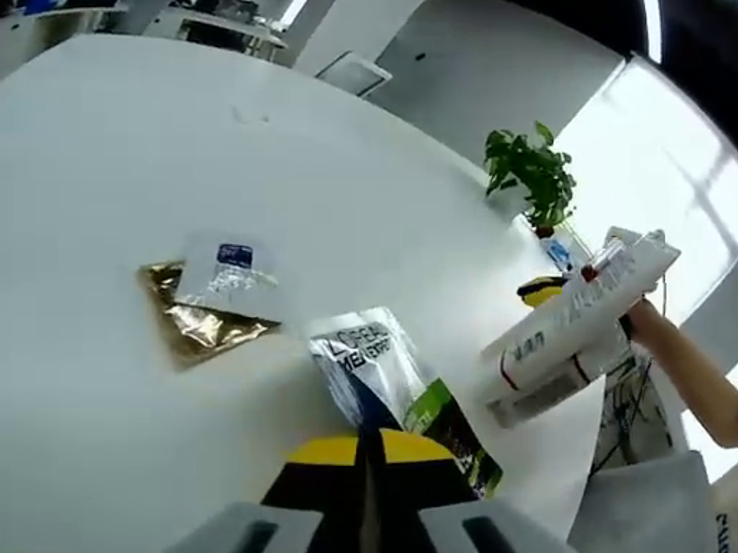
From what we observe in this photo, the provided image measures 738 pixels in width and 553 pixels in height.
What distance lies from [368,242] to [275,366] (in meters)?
0.163

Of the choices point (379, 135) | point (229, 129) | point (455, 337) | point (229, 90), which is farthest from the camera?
point (379, 135)

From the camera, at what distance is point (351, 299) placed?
0.212 m

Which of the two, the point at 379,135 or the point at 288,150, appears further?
the point at 379,135

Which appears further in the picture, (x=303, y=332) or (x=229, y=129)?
(x=229, y=129)

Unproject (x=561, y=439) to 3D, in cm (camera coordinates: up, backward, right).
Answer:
(-17.7, -24.9, 21.6)

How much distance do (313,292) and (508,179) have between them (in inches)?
34.41

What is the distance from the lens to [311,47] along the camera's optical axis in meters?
1.994

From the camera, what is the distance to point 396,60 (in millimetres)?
2817

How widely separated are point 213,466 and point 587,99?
2917 millimetres

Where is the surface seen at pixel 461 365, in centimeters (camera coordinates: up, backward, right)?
(-7.2, -23.2, 7.6)

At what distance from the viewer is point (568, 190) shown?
0.816 m

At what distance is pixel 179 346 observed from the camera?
0.119m

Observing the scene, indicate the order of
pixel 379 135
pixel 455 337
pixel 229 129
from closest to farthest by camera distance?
pixel 455 337 → pixel 229 129 → pixel 379 135

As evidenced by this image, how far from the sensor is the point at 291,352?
0.510 ft

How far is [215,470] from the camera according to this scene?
0.092 metres

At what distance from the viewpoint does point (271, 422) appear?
4.81 inches

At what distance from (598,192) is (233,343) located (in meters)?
2.577

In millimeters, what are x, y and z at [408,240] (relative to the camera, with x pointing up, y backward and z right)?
(40, -330, 43)

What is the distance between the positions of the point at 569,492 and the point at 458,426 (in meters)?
0.212

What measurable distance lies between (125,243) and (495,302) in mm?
386

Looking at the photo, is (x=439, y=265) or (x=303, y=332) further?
(x=439, y=265)

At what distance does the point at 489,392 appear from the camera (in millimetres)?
209
